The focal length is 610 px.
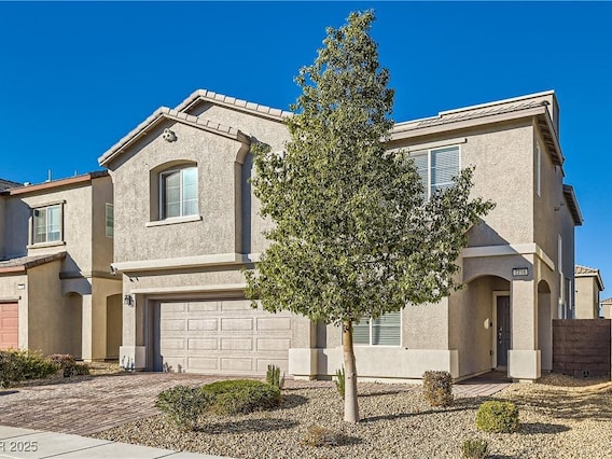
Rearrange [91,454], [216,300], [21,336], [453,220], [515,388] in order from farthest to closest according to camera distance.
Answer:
[21,336] > [216,300] > [515,388] > [453,220] > [91,454]

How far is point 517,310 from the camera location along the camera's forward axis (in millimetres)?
15163

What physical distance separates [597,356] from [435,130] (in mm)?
7639

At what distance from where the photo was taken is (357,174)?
32.4 ft

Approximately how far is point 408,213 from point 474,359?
8349 mm

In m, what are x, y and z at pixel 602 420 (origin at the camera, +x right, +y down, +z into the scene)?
(5.07, 3.27, 10.33)

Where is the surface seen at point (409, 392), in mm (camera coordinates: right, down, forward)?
(2240, 3515, 13121)

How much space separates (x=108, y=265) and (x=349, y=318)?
15012 millimetres

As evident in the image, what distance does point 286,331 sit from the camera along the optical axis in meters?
16.9

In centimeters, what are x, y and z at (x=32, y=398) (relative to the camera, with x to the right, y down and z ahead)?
(-610, 376, 1381)

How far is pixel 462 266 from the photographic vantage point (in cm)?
1575

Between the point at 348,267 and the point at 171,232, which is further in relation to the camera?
the point at 171,232

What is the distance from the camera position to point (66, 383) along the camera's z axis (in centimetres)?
1637

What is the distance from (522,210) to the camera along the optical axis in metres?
15.2

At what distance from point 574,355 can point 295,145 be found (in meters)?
11.2

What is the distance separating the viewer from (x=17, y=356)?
17.0 meters

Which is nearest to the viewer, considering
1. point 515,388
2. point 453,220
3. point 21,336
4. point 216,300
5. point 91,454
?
point 91,454

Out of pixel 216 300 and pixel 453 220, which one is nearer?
pixel 453 220

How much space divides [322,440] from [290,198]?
381cm

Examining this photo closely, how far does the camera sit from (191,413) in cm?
971

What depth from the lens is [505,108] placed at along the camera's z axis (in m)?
16.1

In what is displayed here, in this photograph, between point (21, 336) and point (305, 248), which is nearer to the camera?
point (305, 248)

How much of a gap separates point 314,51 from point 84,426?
7618mm
